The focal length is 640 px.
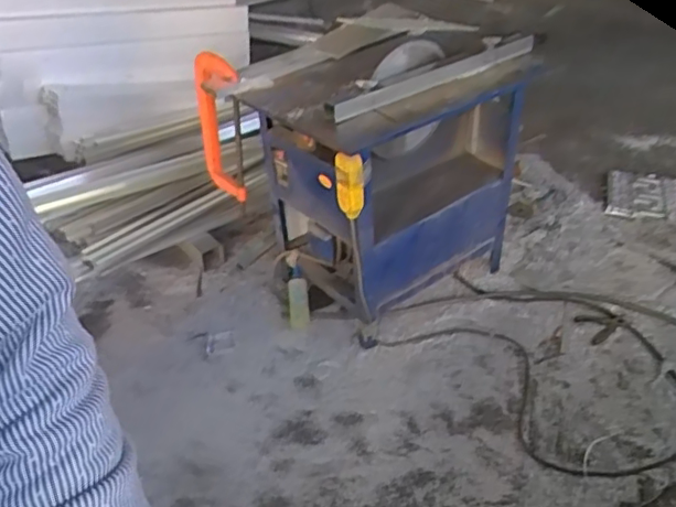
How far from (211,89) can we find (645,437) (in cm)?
123.2

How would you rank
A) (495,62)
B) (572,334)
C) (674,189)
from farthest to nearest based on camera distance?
(674,189) > (572,334) > (495,62)

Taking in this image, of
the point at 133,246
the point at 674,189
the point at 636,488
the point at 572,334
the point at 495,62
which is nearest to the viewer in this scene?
the point at 636,488

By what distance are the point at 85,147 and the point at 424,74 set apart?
1146mm

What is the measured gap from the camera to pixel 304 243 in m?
1.656

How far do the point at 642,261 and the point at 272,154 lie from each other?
1.055 metres

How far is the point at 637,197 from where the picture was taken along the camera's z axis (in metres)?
1.994

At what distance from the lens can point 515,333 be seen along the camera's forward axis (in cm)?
161.5

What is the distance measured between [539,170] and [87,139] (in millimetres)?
1480

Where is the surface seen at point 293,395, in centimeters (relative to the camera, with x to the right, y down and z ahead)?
(-10.5, 33.6, 150.3)

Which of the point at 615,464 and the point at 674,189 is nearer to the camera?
the point at 615,464

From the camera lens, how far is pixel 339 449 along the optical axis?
4.531ft

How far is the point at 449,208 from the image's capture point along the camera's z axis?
4.930 ft

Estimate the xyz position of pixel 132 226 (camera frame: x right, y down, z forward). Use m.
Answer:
(-0.600, -0.079, 1.851)

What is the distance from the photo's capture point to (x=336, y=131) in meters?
1.236

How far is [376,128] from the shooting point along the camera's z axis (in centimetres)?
127.0

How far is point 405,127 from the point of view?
4.028ft

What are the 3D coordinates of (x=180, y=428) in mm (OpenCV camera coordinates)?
(-354, 392, 1414)

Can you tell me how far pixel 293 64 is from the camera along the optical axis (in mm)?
1553

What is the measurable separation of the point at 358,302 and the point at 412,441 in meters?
0.346

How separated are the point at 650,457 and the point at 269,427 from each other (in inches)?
32.02

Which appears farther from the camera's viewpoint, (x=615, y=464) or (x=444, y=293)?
(x=444, y=293)

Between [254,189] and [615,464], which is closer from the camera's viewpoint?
[615,464]
